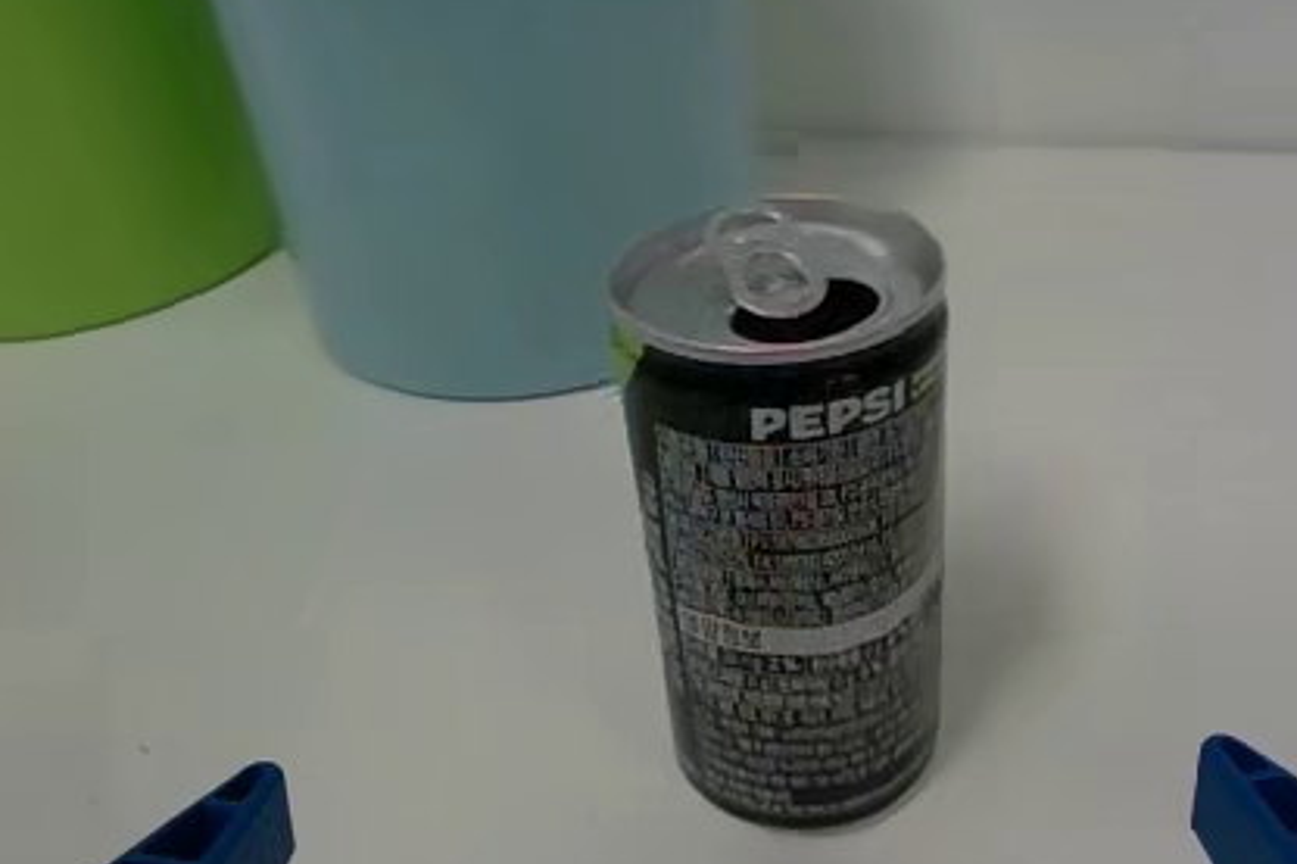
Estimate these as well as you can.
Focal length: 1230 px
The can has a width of 0.05 m.
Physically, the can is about 0.11 m in length.
